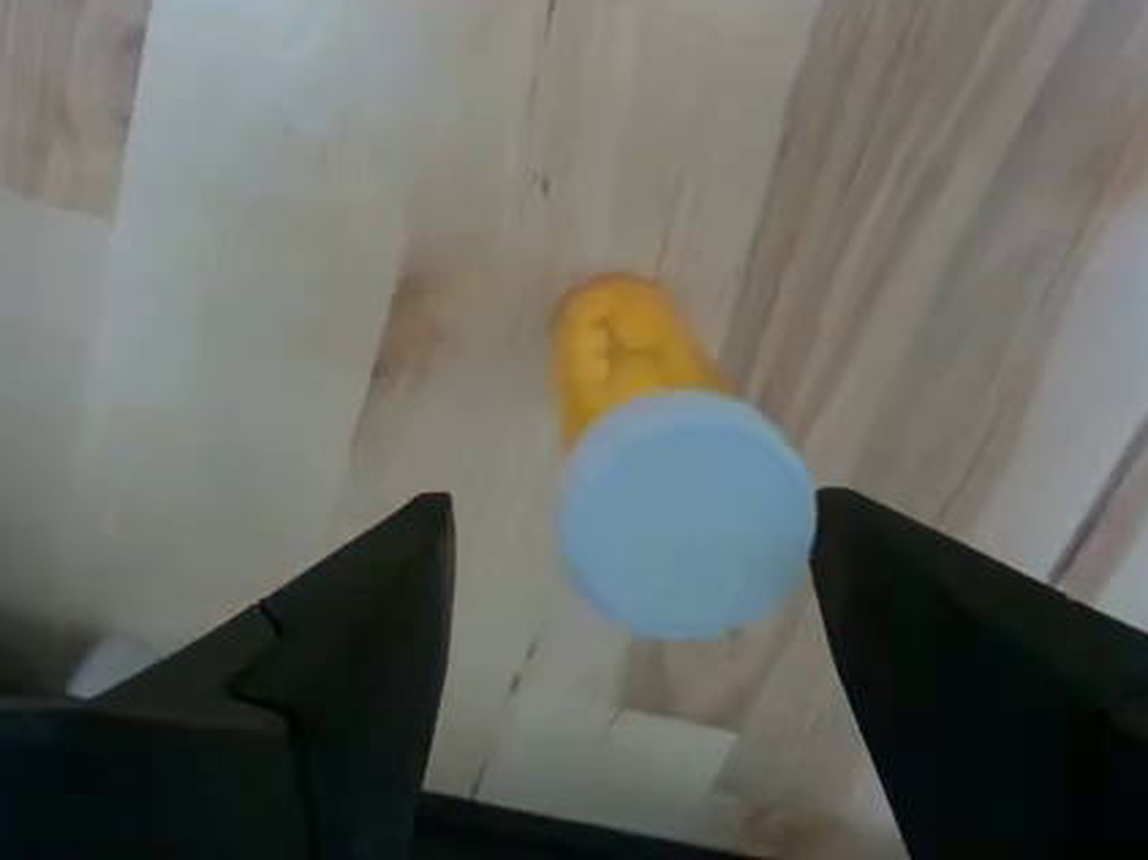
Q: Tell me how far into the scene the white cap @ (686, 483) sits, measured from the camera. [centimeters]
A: The white cap @ (686, 483) sits 8.5 centimeters from the camera.
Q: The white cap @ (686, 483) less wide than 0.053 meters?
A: Yes.
